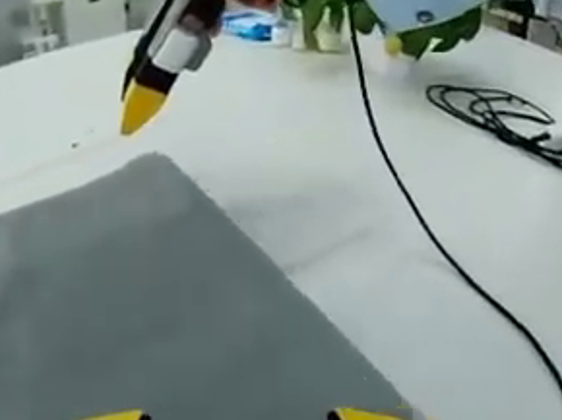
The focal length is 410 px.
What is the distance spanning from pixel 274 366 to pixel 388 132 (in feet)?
1.162

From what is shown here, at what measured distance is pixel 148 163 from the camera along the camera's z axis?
0.409 meters

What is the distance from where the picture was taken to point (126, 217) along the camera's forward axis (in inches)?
13.24

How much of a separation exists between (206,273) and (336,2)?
518 millimetres

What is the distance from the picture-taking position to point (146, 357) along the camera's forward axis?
228 millimetres

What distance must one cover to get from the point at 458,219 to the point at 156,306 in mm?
273

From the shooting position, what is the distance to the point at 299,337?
248mm

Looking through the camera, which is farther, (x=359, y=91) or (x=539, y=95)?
(x=539, y=95)

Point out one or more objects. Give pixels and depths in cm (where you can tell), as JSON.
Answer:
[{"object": "grey towel", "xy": [90, 339], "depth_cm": 23.4}, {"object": "black cable", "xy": [477, 289]}, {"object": "coiled cable", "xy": [528, 117]}, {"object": "white table", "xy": [293, 126], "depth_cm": 49.2}, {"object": "plant", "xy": [444, 35], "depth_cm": 57.4}]

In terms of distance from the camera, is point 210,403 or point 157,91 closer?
point 210,403

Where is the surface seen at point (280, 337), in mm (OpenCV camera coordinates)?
(0, 79, 248)

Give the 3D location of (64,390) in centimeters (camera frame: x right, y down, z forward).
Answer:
(-12.7, 10.6, 20.2)

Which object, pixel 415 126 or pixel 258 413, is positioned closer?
pixel 258 413

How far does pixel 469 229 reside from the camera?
13.73 inches

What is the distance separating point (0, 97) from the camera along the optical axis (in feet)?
1.976

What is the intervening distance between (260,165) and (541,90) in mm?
737

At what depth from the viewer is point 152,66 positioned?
271 millimetres

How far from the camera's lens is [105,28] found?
2.376m
